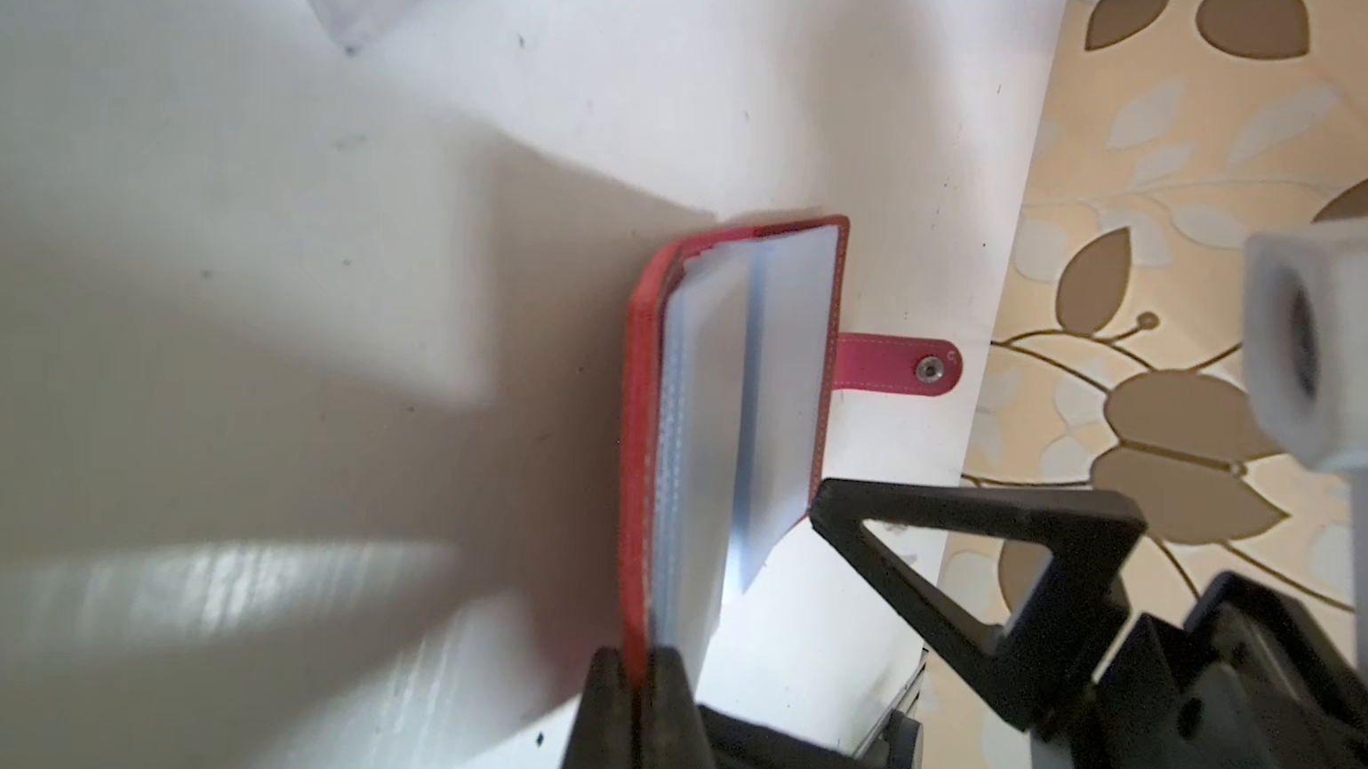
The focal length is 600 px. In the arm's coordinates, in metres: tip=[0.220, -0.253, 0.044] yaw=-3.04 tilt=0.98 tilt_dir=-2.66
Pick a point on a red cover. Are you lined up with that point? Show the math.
Red cover: at (642, 459)
Spot straight below the gripper: (508, 612)
Error right in the picture ≈ 0.008 m
Error up in the picture ≈ 0.031 m
Picture right, in the arm's axes = (cos(yaw), sin(yaw)) = (cos(-3.04), sin(-3.04)) = (-0.995, -0.101)
Picture up, in the arm's axes = (-sin(yaw), cos(yaw)) = (0.101, -0.995)
Move = error right × picture right + error up × picture up = 0.008 × (-0.995, -0.101) + 0.031 × (0.101, -0.995) = (-0.005, -0.032) m
Goal = tip + move = (0.220, -0.253) + (-0.005, -0.032) = (0.215, -0.285) m
Length of the move = √((-0.005)² + (-0.032)²) = 0.032 m
Lined up (within 0.02 m)? 0.032 ≥ 0.02, so no
